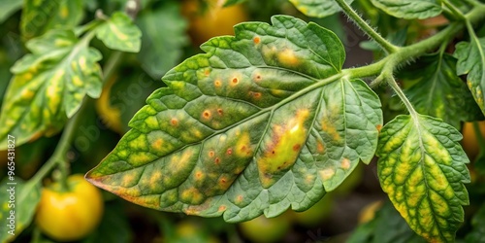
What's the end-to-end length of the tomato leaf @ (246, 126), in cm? about 8.5 cm
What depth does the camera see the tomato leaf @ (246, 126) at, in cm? about 27.3 cm
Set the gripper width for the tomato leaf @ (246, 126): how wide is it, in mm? about 54 mm
